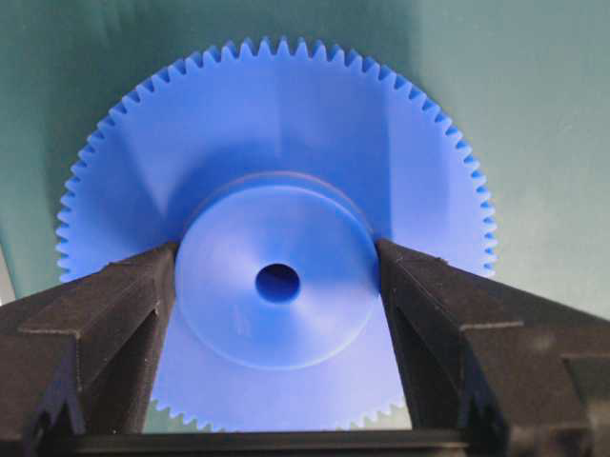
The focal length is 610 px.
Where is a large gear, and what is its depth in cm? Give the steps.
Pixel: (286, 144)
Endpoints: (60, 239), (494, 230)
Apparent size = √((494 - 60)² + (239 - 230)²) = 434 px
Actual size ≈ 12.4 cm
Depth = focal length × actual size / apparent size = 610 × 12.4 / 434 = 17.4 cm
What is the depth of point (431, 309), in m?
0.11
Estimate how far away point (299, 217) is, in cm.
16.0
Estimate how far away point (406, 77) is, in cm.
16.8
